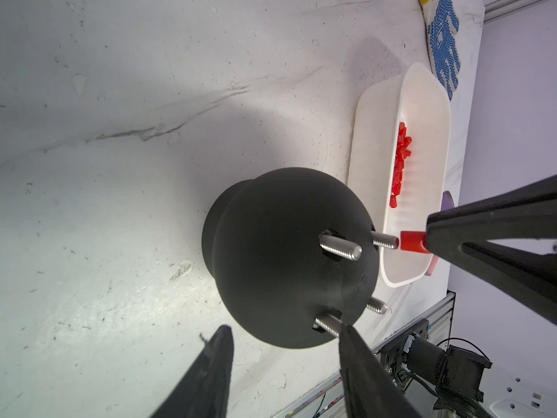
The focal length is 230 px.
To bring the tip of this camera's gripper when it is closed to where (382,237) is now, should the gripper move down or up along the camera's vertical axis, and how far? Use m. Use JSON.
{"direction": "up", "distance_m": 0.033}

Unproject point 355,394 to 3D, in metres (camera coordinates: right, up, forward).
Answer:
(0.025, -0.057, 0.076)

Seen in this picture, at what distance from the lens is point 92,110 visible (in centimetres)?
14.7

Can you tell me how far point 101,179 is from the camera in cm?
15.4

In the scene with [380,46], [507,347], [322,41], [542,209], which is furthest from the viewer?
[507,347]

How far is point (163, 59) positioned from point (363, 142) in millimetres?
214

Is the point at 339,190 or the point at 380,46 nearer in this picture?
the point at 339,190

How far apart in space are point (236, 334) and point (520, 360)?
783 mm

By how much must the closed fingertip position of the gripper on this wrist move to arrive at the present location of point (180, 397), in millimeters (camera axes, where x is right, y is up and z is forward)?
(-28, 7, -38)

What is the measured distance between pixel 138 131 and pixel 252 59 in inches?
4.36

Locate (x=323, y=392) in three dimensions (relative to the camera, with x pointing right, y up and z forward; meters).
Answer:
(0.063, -0.237, 0.326)

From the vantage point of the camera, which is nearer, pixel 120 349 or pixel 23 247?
pixel 23 247

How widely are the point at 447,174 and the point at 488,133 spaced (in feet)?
0.687

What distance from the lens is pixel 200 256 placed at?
0.198 m

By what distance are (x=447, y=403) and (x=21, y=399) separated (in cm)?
51.4

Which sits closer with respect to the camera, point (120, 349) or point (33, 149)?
point (33, 149)

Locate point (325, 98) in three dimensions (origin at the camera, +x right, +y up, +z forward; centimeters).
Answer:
(5.4, 11.7, 26.3)

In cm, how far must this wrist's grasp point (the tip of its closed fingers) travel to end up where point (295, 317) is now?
2.9

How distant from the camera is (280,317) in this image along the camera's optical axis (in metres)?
0.125

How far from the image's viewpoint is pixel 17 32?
0.414ft

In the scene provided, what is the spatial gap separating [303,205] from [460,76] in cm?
62.0

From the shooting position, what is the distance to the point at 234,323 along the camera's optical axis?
22.5cm

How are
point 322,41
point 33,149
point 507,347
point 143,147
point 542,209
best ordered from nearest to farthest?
point 542,209, point 33,149, point 143,147, point 322,41, point 507,347

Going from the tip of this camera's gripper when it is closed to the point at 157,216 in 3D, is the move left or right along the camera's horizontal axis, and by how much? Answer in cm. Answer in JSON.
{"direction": "left", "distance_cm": 9.2}

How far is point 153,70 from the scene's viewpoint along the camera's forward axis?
0.163m

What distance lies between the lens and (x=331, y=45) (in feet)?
0.849

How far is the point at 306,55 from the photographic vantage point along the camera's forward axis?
0.785 feet
